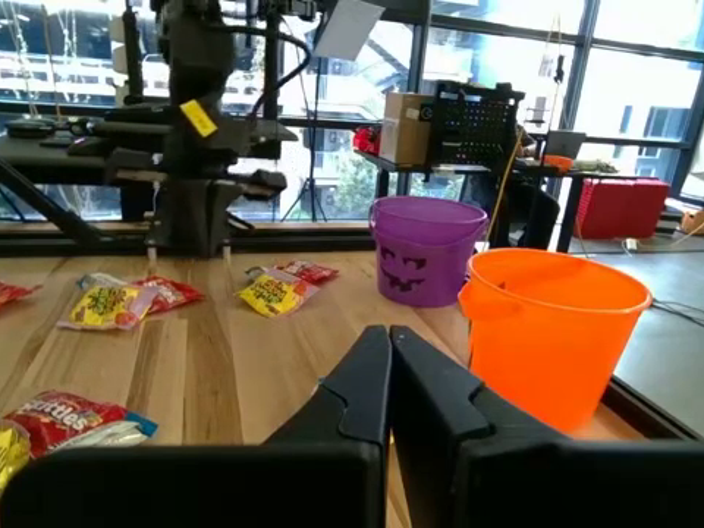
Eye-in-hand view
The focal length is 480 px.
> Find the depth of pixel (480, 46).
3.8 m.
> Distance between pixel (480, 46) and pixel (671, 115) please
2.0 m.
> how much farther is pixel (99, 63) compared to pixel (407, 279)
2.5 m.
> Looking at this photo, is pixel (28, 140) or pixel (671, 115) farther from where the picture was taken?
Pixel (671, 115).
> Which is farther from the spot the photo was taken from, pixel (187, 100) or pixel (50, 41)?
Pixel (50, 41).
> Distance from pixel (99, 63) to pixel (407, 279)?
3.3 m.
